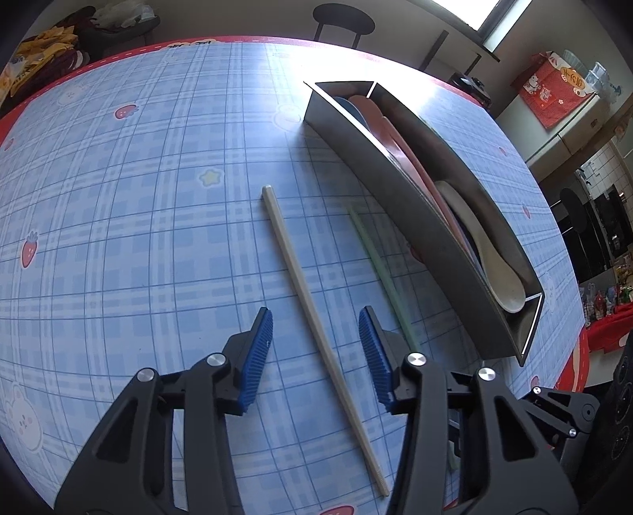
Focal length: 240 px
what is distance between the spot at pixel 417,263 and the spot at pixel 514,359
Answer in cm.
15.8 cm.
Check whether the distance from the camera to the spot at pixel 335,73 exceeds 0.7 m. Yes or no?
No.
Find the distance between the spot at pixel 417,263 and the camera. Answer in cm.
17.4 cm.
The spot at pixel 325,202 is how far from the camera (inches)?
6.7 in.
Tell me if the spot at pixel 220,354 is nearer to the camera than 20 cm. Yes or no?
Yes.
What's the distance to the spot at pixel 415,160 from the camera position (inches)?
7.7 in.
